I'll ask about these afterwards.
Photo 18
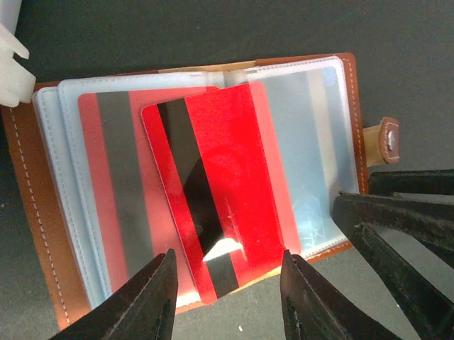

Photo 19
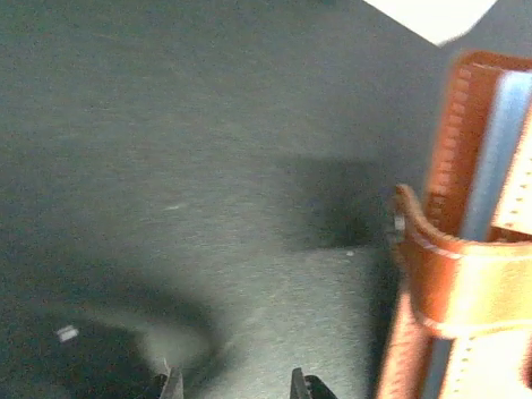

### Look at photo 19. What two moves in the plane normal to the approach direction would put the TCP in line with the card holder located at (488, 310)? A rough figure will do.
right: 2 inches, up: 1 inch

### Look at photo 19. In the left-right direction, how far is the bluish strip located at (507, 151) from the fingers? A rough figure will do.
right: 2 inches

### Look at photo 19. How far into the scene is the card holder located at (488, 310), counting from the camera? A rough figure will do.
~3 inches

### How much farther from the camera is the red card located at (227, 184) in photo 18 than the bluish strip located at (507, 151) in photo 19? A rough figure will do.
1 inch

